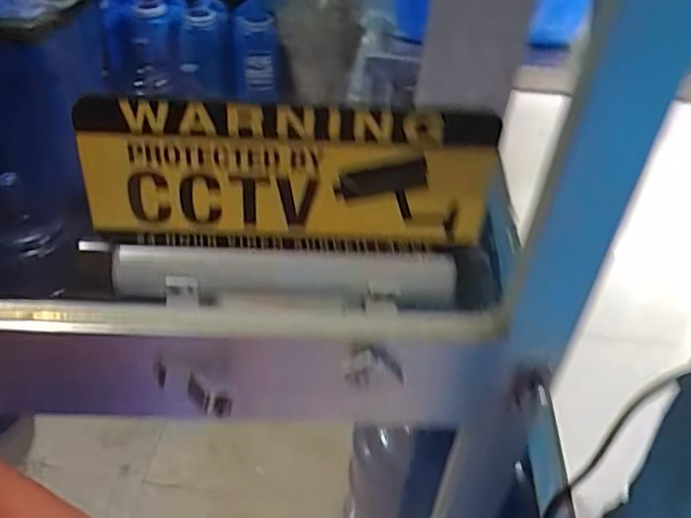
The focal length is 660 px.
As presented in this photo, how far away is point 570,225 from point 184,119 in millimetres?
234

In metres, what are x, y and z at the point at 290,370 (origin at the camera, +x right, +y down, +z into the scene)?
(-0.038, 0.077, 0.453)

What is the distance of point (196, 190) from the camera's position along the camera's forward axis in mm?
373

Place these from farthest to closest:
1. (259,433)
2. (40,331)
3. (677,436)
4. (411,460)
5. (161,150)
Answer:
(259,433)
(411,460)
(40,331)
(161,150)
(677,436)

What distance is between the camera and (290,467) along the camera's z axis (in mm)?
1575

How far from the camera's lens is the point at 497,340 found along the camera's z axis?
45.3 cm

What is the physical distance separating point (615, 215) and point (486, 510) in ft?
1.120

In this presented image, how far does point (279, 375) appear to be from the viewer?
1.504 ft

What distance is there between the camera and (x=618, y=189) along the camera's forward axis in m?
0.390

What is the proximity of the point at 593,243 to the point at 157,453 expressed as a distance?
4.512ft

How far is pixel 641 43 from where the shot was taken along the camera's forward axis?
0.329m

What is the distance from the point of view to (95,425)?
5.193 feet

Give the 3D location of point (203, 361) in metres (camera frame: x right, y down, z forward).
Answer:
(-0.097, 0.070, 0.442)

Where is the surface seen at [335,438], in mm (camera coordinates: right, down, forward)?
(-25, 422, 1550)

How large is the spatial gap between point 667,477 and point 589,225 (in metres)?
0.148

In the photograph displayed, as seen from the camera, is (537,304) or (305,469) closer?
(537,304)

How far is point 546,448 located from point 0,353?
0.456 meters

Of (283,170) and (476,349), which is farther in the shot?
(476,349)

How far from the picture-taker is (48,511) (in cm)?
36.4

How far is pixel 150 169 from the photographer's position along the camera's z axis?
1.190ft

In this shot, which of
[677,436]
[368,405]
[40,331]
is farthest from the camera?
[368,405]

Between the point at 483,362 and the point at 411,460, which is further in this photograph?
the point at 411,460

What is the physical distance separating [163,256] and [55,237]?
1238 mm
